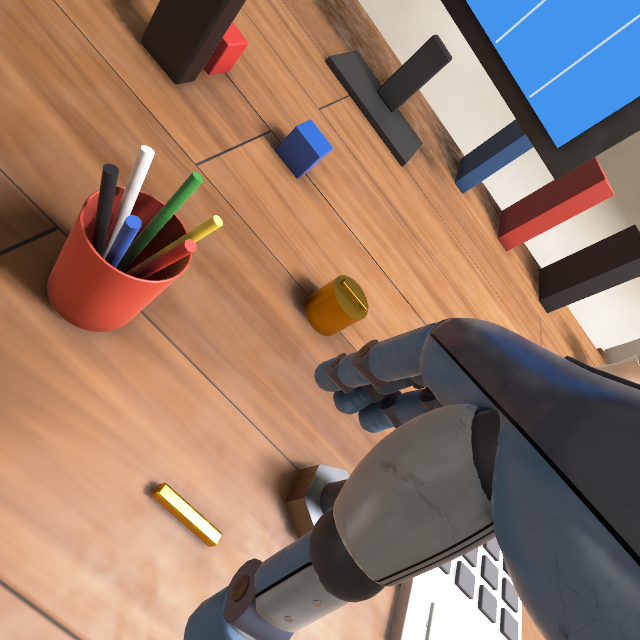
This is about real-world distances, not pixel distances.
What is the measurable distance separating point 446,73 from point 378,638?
2.270m

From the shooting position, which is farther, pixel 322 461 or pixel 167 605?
pixel 322 461

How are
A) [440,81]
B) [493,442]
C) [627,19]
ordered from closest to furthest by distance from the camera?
1. [493,442]
2. [627,19]
3. [440,81]

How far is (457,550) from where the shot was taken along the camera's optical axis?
75 millimetres

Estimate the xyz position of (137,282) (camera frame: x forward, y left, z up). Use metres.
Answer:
(0.253, 0.111, 0.023)

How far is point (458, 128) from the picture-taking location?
6.939ft

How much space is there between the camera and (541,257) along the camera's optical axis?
2.312m

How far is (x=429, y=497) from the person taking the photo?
7.3 cm

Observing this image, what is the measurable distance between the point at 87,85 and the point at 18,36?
0.060 meters

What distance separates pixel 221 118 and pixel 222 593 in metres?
0.539

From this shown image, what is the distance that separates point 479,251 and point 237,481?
2.881ft

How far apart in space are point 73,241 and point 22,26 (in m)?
0.279

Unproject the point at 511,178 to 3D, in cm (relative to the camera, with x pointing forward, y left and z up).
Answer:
(215.0, -99.1, 73.3)

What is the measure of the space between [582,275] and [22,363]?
1.305 metres

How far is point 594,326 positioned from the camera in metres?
2.414

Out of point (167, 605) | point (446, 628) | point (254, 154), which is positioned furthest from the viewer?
point (254, 154)

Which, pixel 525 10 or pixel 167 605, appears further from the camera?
pixel 525 10

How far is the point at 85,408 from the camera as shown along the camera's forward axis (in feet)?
0.936

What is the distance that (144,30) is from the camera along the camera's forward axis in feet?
1.608

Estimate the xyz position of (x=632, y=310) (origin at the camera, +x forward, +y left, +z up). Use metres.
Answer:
(2.285, -1.720, 0.052)

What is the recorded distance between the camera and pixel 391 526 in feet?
0.251

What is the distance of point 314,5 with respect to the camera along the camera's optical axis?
0.925 meters

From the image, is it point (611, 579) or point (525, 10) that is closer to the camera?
point (611, 579)
